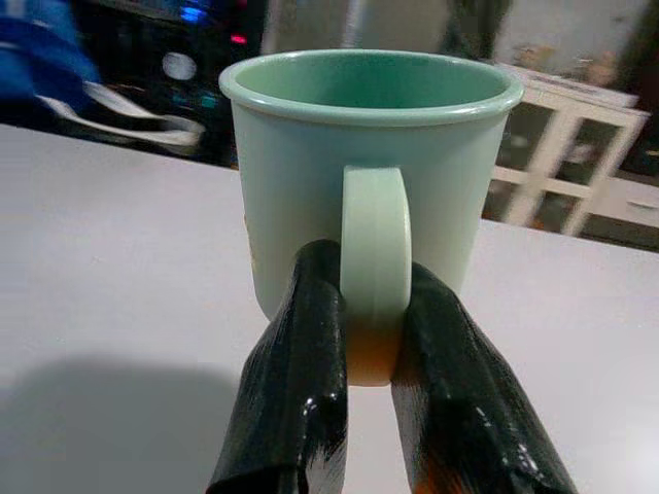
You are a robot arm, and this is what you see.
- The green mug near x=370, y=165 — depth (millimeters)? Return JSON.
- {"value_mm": 97}
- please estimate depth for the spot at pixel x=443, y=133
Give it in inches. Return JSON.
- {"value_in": 3.8}
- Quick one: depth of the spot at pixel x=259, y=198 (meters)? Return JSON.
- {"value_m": 0.121}
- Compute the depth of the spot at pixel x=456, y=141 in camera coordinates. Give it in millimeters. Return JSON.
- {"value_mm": 100}
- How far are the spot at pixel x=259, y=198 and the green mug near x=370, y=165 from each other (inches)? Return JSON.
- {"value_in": 1.5}
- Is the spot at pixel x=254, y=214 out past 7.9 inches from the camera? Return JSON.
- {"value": false}
